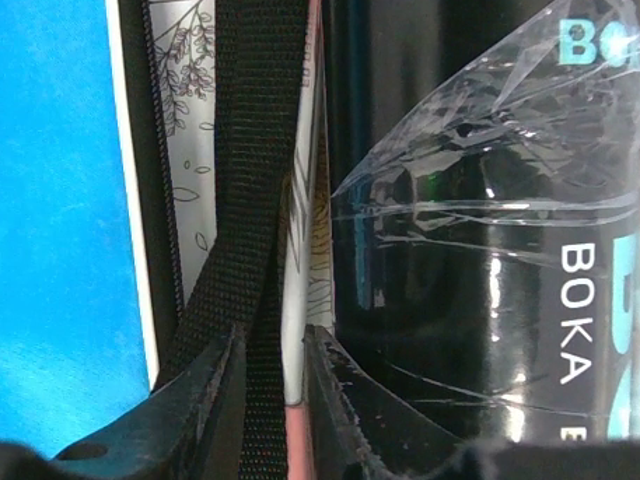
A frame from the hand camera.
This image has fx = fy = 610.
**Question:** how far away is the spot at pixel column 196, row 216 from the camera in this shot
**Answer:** around 18.0cm

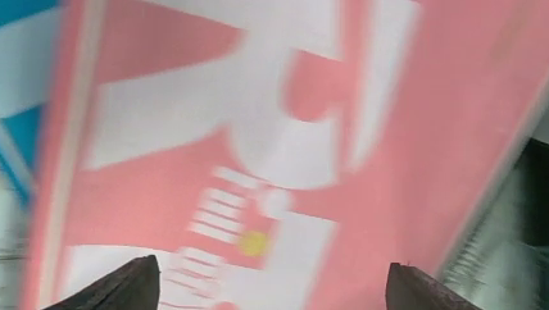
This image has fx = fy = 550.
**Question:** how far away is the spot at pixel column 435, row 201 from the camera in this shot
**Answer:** around 23.4cm

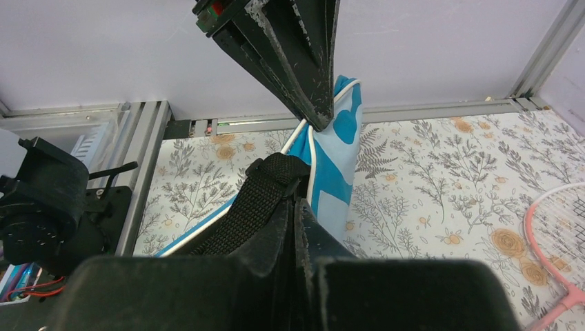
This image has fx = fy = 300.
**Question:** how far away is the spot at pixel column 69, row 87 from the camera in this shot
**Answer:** around 52.7cm

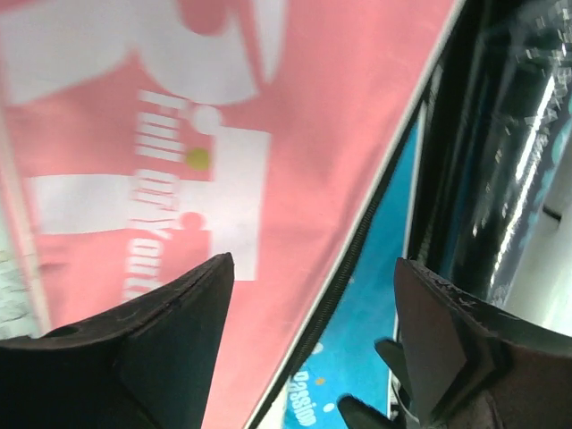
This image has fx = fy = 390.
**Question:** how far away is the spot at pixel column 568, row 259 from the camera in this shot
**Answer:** around 29.1cm

